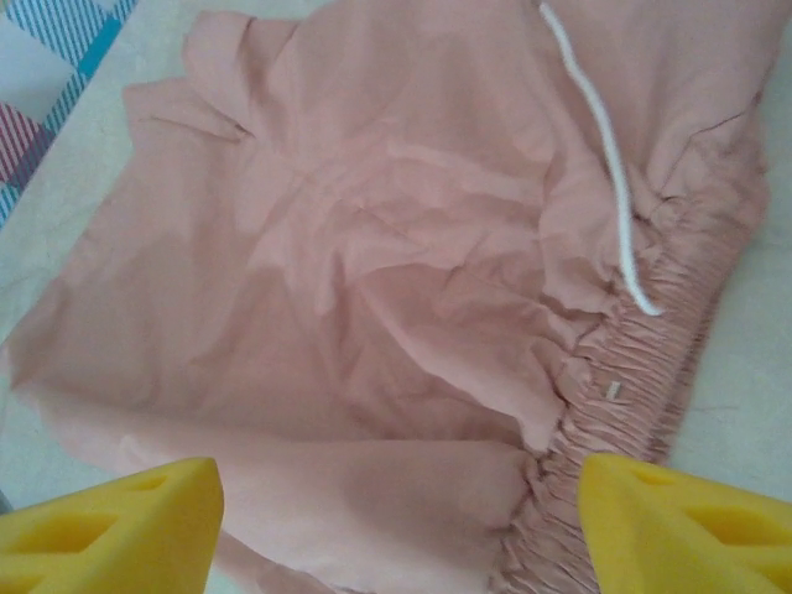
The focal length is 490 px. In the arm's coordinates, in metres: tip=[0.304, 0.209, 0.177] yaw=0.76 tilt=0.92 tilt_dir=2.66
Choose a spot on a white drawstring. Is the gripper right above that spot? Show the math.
White drawstring: at (584, 83)
Going straight down, the gripper lands at: (526, 492)
Gap right in the picture ≈ 0.057 m
Gap up in the picture ≈ 0.193 m
Picture right, in the arm's axes = (cos(yaw), sin(yaw)) = (cos(0.76), sin(0.76)) = (0.725, 0.689)
Picture up, in the arm's axes = (-sin(yaw), cos(yaw)) = (-0.689, 0.725)
Move = gap right × picture right + gap up × picture up = 0.057 × (0.725, 0.689) + 0.193 × (-0.689, 0.725) = (-0.092, 0.179) m
New position = tip + move = (0.304, 0.209) + (-0.092, 0.179) = (0.212, 0.388) m
Length of the move = √((-0.092)² + 0.179²) = 0.201 m
Lined up (within 0.02 m)? 0.201 ≥ 0.02, so no
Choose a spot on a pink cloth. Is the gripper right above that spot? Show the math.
Pink cloth: at (342, 285)
Going straight down, the gripper lands at: (526, 492)
Gap right in the picture ≈ -0.096 m
Gap up in the picture ≈ 0.119 m
Picture right, in the arm's axes = (cos(yaw), sin(yaw)) = (cos(0.76), sin(0.76)) = (0.725, 0.689)
Picture up, in the arm's axes = (-sin(yaw), cos(yaw)) = (-0.689, 0.725)
Move = gap right × picture right + gap up × picture up = -0.096 × (0.725, 0.689) + 0.119 × (-0.689, 0.725) = (-0.152, 0.020) m
New position = tip + move = (0.304, 0.209) + (-0.152, 0.020) = (0.152, 0.229) m
Length of the move = √((-0.152)² + 0.020²) = 0.153 m
Lined up (within 0.02 m)? 0.153 ≥ 0.02, so no
